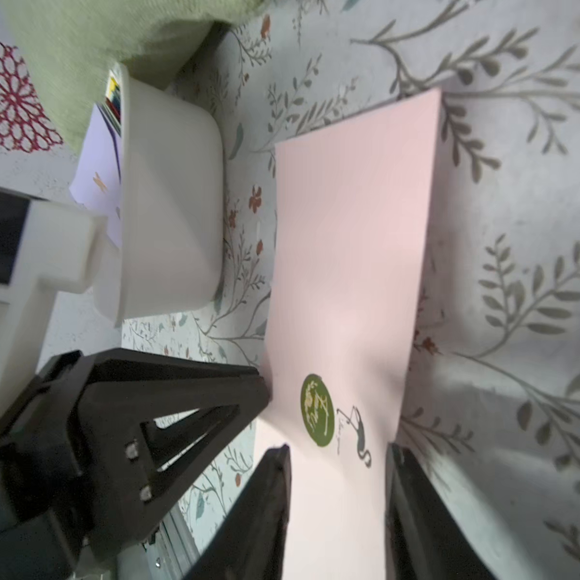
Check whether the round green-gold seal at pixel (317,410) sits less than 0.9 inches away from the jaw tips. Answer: No
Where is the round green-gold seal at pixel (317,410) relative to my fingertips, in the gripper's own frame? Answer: 0.4 inches to the left, 1.0 inches down and 1.8 inches forward
